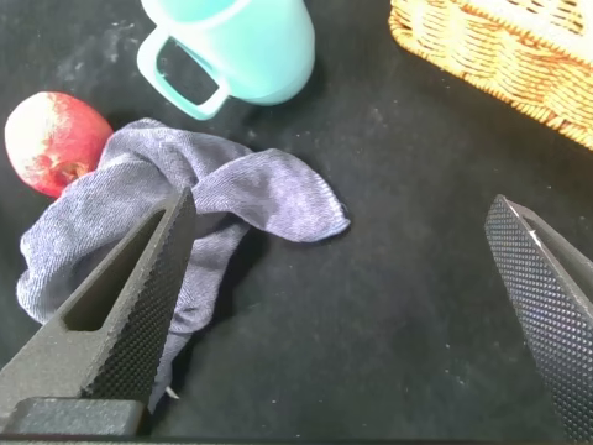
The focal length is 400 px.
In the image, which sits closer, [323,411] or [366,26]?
[323,411]

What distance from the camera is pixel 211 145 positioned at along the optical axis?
0.866 feet

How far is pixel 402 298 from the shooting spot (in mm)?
229

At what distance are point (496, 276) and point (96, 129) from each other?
0.909ft

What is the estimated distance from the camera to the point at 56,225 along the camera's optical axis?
0.730ft

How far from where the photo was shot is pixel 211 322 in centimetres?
26.4

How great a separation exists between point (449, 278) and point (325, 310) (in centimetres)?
7.4

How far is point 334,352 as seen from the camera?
0.770 feet

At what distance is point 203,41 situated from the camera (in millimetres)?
209

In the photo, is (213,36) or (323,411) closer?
(213,36)

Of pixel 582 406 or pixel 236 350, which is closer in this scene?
pixel 582 406

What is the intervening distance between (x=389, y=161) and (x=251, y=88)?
98 mm

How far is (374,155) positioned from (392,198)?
1.21 inches

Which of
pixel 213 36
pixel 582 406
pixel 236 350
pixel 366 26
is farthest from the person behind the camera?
pixel 366 26

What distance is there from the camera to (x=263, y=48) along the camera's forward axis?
0.736ft

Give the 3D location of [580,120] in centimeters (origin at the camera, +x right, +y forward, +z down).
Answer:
(14.9, 20.3, -5.3)

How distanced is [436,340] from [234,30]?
19.6 cm

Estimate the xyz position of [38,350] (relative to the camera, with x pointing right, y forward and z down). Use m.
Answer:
(-0.047, 0.074, 0.023)

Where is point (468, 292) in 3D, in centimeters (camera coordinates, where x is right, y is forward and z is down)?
(9.6, 21.9, 3.9)

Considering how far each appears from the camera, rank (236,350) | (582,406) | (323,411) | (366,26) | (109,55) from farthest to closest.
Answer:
(109,55) → (366,26) → (236,350) → (323,411) → (582,406)

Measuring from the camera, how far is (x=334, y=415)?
8.92 inches

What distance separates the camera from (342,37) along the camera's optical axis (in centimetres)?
27.9

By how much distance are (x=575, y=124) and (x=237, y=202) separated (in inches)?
7.56
